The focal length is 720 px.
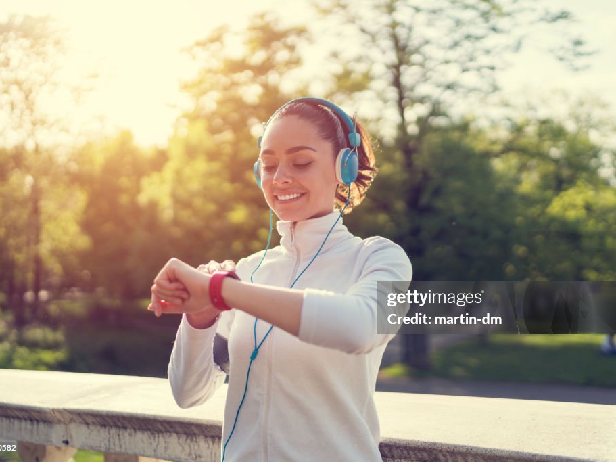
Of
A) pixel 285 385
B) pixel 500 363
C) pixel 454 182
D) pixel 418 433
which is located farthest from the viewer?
pixel 500 363

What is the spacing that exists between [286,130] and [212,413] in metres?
1.12

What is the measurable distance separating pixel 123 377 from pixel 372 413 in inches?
80.2

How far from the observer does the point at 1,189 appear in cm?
1910

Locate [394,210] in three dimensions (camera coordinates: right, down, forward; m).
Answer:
(2.41, -0.56, 19.92)

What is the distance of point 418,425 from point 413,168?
1829cm

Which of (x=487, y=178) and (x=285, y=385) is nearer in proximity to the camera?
(x=285, y=385)

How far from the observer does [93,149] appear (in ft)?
68.7

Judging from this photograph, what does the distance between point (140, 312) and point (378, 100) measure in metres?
15.2

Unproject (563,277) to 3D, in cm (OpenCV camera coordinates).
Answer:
(746, 136, 2087)

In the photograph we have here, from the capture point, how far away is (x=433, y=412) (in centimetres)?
257

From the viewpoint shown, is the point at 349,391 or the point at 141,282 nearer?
the point at 349,391

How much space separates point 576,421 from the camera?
2.39 metres

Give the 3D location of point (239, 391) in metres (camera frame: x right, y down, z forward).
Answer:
(-0.17, 0.40, 1.79)

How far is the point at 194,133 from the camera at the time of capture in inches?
830

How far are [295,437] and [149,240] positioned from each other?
21456mm

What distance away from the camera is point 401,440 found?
2115 mm

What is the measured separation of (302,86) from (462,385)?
9839mm

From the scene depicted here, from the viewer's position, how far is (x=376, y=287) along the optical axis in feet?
5.10

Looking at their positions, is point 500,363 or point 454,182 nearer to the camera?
point 454,182

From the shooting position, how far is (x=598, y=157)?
94.4 feet

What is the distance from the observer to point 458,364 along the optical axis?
24.3 metres

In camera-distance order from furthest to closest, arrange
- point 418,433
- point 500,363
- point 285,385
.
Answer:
point 500,363
point 418,433
point 285,385
